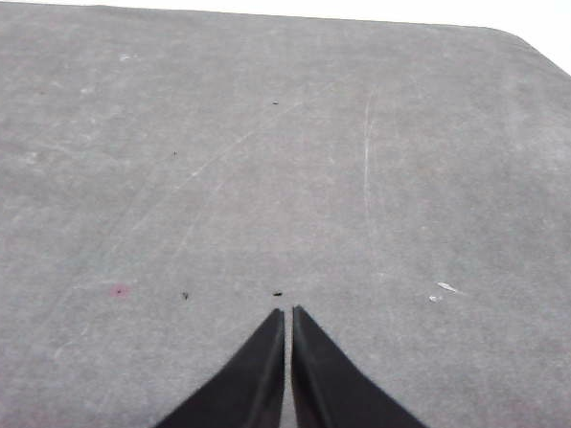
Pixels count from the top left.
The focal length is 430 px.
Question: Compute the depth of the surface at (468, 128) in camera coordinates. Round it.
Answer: 0.42 m

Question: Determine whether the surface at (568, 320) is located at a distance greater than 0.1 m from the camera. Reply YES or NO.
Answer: YES

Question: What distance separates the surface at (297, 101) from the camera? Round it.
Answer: 0.44 m

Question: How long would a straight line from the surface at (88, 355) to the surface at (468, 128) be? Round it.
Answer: 0.37 m

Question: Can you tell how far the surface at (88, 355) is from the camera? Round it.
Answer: 0.21 m

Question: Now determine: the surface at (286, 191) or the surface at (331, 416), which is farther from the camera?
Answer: the surface at (286, 191)

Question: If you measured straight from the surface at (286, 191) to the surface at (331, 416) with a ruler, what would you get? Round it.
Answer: 0.26 m

